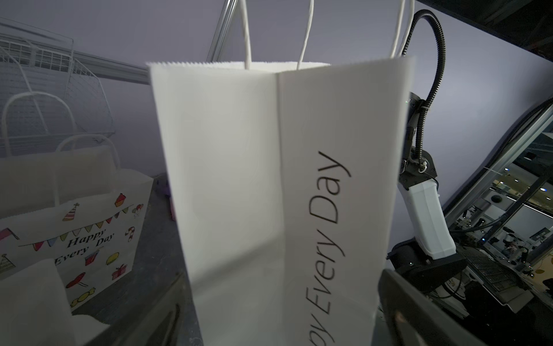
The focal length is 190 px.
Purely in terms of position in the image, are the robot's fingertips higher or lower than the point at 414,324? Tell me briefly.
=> In the image, the robot's fingertips appear higher than the point at 414,324.
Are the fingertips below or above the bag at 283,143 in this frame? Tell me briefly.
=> The fingertips appear below the bag at 283,143 in the frame.
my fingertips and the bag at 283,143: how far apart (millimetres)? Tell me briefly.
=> I'd put it at 66 mm.
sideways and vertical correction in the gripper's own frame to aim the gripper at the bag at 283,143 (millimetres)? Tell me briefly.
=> Shift 2 mm right and 52 mm up.
